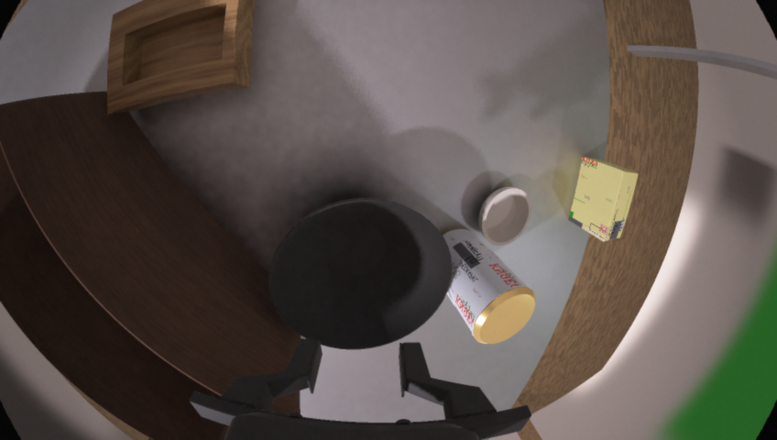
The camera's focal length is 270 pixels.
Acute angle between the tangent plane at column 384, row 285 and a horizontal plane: 47°
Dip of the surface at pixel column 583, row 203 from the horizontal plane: 90°
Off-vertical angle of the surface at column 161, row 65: 90°
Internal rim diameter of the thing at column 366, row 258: 0.156 m
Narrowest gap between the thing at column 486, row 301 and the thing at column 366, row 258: 0.006 m
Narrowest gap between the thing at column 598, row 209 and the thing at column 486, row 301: 0.168 m
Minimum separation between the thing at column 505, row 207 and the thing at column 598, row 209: 0.107 m
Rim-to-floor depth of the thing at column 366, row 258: 0.068 m
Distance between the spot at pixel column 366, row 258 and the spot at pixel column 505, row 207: 0.175 m
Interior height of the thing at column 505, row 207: 0.017 m
